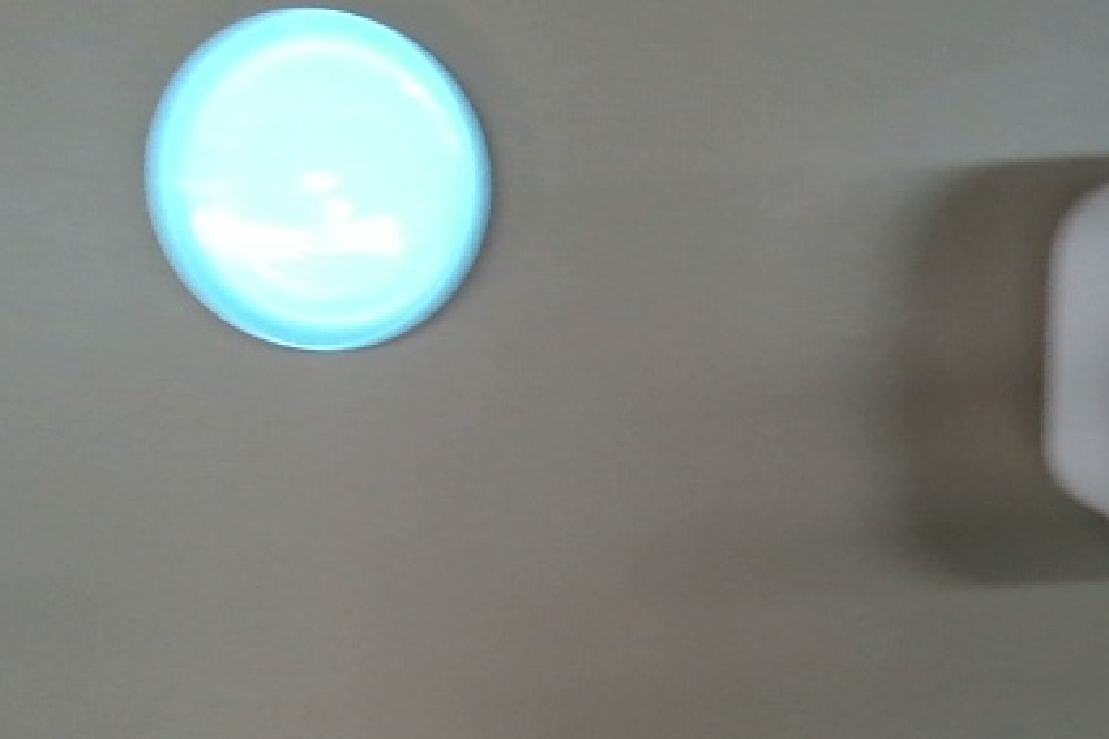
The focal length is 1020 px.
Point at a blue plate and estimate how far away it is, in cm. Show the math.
Location: (319, 155)
Endpoints: (147, 178), (489, 178)
Apparent size = 489 − 147 = 342 px
Physical size ≈ 19.3 cm
Depth = focal length × physical size ÷ apparent size = 1020 × 19.3 ÷ 342 = 57.6 cm
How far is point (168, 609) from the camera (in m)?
0.632
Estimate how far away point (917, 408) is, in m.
0.617
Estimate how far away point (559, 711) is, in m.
0.650
